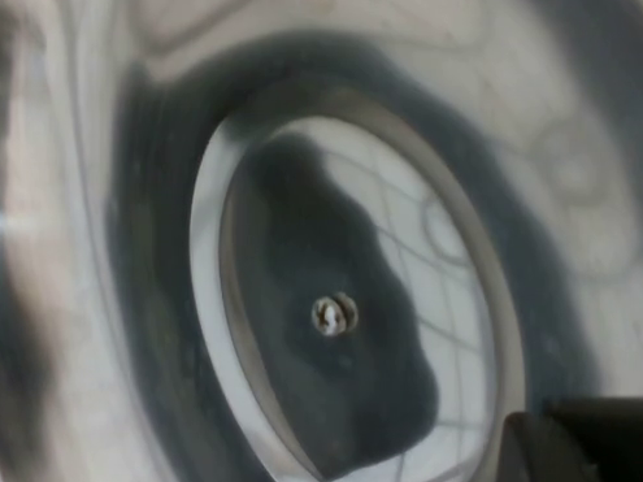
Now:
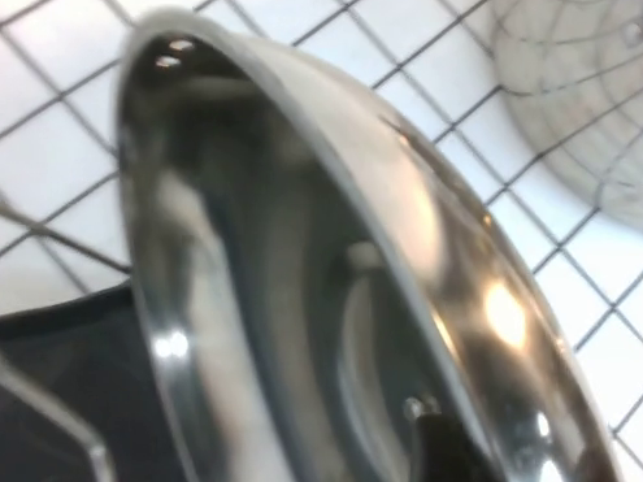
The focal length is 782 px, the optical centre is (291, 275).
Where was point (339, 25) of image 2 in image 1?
out of view
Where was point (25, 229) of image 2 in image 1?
out of view
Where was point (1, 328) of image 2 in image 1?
out of view
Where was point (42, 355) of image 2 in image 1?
out of view
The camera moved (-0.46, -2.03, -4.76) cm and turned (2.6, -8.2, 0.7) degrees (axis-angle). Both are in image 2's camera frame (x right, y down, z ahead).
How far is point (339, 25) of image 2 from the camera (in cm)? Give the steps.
Same point in image 1: out of view, so can't triangulate
Estimated depth ≈ 43.6 cm
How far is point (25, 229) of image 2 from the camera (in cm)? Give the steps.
Same point in image 1: out of view, so can't triangulate
Estimated depth ≈ 36.7 cm
